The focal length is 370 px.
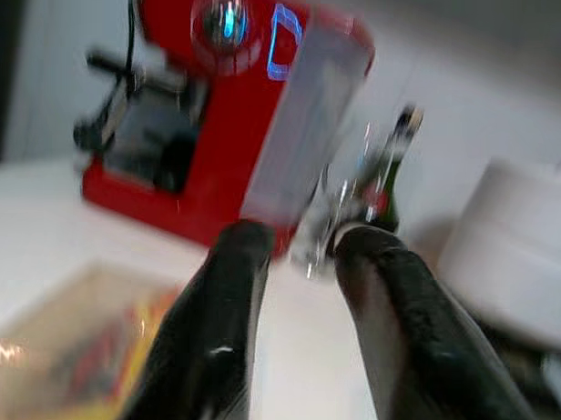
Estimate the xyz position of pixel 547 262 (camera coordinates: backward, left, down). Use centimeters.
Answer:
(-38.1, -27.6, 5.4)

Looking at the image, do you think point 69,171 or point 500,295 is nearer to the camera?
point 500,295

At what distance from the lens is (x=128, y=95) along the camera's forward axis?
1.344ft

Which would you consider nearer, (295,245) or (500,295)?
(500,295)

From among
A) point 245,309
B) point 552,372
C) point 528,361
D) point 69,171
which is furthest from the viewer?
point 69,171

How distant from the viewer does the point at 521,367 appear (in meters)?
0.387

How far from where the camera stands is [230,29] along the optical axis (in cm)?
35.6

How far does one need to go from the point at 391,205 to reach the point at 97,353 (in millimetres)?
429

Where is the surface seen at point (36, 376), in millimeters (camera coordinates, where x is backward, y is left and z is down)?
(-167, 112, 77)

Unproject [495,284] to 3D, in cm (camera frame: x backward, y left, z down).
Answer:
(-41.0, -23.9, 8.2)

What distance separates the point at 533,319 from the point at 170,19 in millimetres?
488

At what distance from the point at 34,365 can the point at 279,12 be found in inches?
13.40

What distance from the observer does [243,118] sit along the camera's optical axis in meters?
0.383

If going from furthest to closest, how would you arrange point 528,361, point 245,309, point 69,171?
point 69,171, point 528,361, point 245,309

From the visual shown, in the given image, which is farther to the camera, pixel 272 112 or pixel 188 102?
pixel 188 102

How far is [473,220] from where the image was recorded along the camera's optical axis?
1.490ft

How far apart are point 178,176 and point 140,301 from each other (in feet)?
0.821

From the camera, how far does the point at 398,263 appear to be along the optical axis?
7.5 cm

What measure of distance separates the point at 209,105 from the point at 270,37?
92 millimetres

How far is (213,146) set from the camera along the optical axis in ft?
1.291

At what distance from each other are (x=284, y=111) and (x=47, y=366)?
29.6cm

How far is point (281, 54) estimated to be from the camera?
1.193 feet

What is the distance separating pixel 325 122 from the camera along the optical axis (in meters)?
0.398
